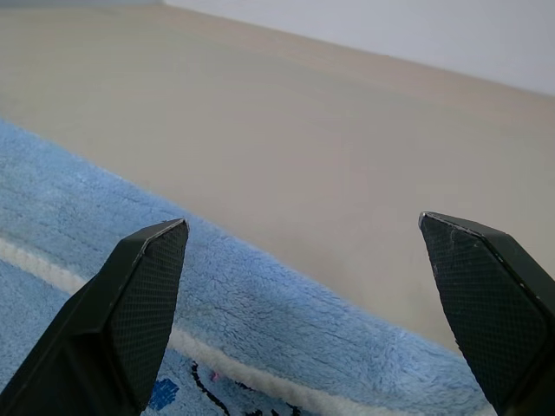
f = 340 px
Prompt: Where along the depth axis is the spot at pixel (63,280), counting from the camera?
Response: 5.8in

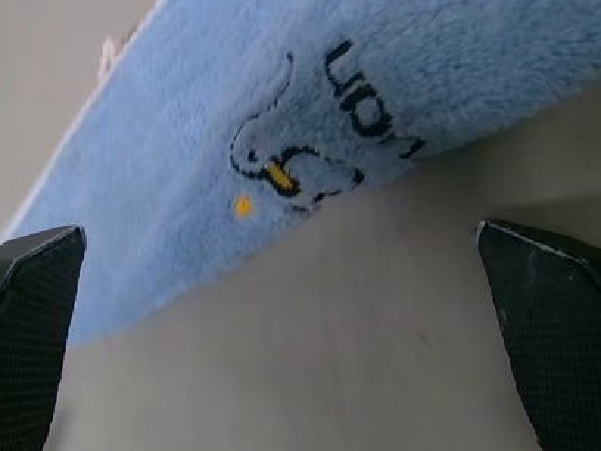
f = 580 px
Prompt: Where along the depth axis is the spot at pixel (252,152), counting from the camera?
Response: 4.7in

